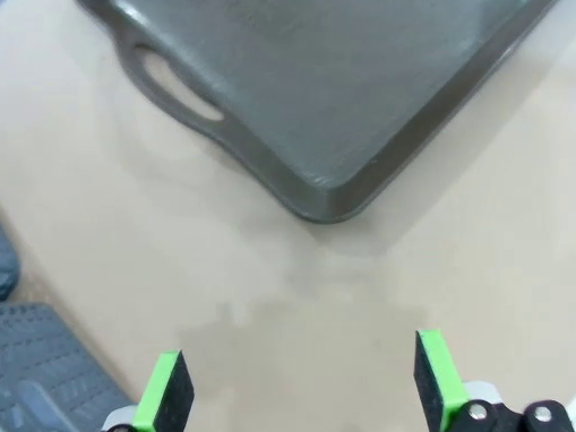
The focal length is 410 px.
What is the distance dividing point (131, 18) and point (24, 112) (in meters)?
0.115

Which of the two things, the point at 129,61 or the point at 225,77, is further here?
the point at 225,77

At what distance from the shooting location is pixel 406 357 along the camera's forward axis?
24.7 cm

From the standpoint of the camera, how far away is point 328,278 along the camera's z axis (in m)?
0.254

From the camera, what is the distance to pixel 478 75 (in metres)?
0.235

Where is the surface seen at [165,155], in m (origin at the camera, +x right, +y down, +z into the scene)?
(-0.082, -0.041, 0.267)

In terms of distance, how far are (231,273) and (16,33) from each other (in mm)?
292

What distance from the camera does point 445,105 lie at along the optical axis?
0.785 feet

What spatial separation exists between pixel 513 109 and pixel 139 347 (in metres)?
0.310

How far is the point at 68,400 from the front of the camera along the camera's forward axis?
19.2 cm

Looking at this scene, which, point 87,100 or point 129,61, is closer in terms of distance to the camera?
point 129,61

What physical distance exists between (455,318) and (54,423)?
245mm

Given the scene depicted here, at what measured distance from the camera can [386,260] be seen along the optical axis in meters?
0.253

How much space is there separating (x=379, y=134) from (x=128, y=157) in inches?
6.67

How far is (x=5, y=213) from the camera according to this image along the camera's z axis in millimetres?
271

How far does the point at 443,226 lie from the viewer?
253mm

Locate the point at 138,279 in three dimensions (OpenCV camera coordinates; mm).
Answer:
(-100, 42, 260)

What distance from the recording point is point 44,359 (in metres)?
0.204

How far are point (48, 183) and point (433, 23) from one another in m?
0.305

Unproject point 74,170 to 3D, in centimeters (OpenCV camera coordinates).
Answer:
(-15.5, -3.5, 27.0)

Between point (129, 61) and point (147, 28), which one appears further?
point (147, 28)
